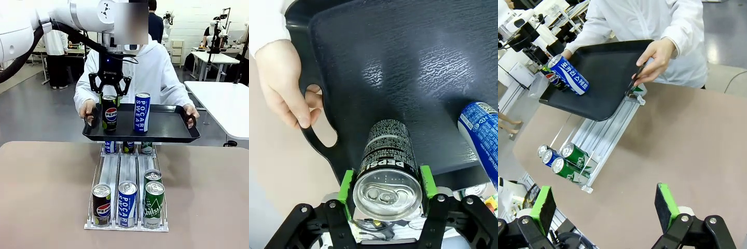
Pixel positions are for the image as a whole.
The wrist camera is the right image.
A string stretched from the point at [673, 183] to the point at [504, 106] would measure 423.4 cm.
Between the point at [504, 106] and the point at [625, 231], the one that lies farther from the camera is the point at [504, 106].
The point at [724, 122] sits 49.4 cm from the camera.
